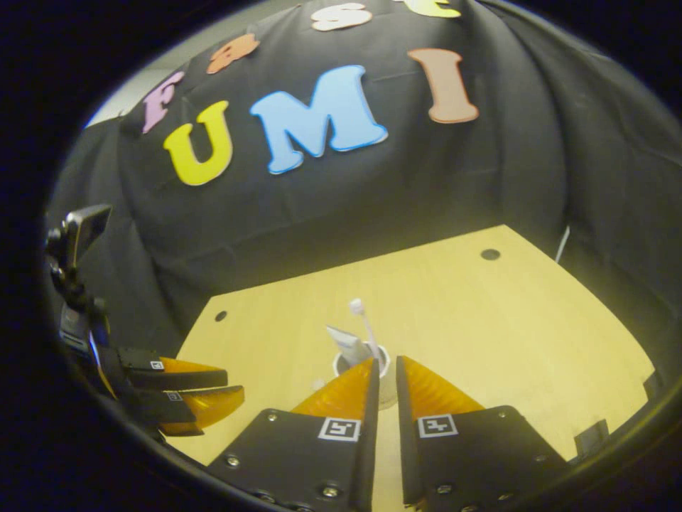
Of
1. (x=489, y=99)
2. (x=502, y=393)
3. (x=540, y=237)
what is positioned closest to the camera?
(x=502, y=393)

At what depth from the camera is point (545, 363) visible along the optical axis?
0.22 m

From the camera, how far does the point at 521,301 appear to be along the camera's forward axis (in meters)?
0.35

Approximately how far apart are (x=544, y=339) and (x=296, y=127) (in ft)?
2.46

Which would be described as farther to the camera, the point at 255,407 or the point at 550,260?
the point at 550,260

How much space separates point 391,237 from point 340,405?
595 mm

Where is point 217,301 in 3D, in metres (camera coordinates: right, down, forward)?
(-0.507, 0.198, 0.810)

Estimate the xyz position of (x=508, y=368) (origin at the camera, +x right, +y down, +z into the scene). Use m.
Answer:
(0.260, 0.210, 0.255)

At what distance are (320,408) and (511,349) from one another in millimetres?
370

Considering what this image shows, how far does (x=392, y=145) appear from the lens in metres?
0.50

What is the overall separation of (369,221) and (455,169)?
29.2cm

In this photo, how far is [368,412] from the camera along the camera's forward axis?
0.08 m

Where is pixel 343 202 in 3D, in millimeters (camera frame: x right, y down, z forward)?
(3, -161, 593)

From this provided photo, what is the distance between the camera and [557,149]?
0.40 meters

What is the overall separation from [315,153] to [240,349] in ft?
1.97

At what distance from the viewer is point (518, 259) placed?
45.8cm

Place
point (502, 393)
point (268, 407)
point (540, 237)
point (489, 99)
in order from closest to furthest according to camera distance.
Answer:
point (502, 393), point (268, 407), point (489, 99), point (540, 237)

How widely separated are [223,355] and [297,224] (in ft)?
1.54

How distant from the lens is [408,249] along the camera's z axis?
67.3 centimetres

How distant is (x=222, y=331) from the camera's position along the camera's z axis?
0.63m

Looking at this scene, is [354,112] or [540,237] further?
[540,237]

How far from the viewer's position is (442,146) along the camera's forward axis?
49.0cm

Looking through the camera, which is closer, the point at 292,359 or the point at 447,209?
the point at 292,359
